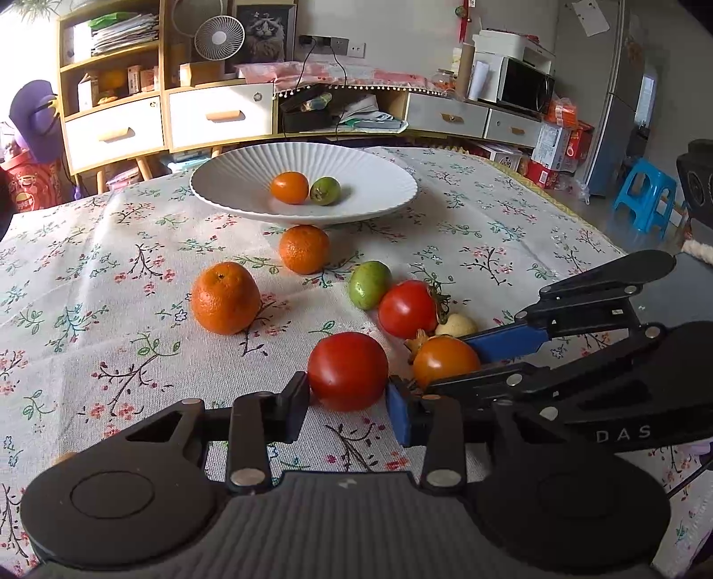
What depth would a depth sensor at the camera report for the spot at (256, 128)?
998 mm
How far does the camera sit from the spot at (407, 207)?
330 mm
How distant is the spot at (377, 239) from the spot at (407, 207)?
83 mm
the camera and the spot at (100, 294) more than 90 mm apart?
yes
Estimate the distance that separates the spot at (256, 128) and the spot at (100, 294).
1008 mm
